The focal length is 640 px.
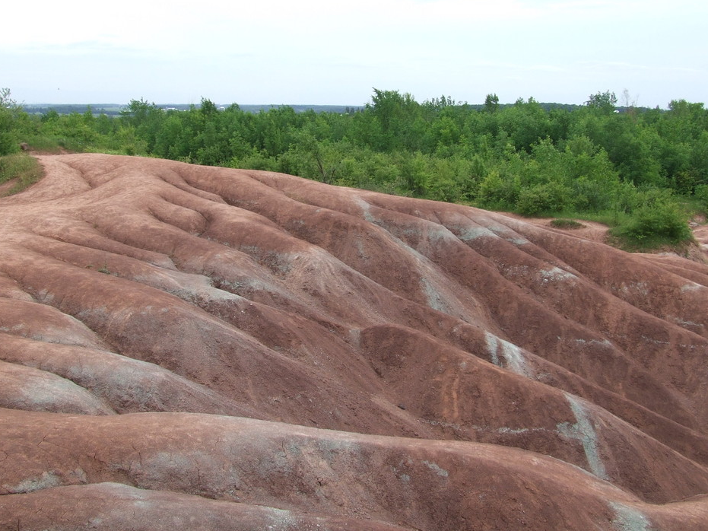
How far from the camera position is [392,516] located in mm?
12297

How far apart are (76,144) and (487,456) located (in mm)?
39212

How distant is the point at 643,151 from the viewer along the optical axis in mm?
57619

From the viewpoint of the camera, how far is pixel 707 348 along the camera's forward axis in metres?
24.6

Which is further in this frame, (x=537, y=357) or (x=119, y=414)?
(x=537, y=357)

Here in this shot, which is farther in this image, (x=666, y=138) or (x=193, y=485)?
(x=666, y=138)

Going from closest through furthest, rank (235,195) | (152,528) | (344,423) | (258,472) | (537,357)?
1. (152,528)
2. (258,472)
3. (344,423)
4. (537,357)
5. (235,195)

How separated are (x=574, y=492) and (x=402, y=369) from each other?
781 cm

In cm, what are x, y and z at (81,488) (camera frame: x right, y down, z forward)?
(-431, 353, 1010)

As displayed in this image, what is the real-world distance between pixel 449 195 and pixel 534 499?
35058mm

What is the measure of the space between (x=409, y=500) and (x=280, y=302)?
10.2 meters

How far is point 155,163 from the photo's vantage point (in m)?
30.9

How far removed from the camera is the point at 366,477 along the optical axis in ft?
41.2

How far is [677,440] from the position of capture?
832 inches

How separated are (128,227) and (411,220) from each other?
12193 mm

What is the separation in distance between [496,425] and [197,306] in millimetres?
9606

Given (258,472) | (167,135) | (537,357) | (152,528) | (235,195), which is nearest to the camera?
(152,528)

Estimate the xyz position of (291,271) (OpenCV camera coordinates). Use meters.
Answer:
(-2.27, 0.23, 23.25)

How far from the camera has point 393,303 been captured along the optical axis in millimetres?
23746

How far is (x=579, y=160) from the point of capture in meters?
49.2

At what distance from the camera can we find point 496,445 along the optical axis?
56.7 feet

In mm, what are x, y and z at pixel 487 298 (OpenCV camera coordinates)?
(5536, 1366, 26588)

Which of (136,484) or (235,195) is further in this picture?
(235,195)
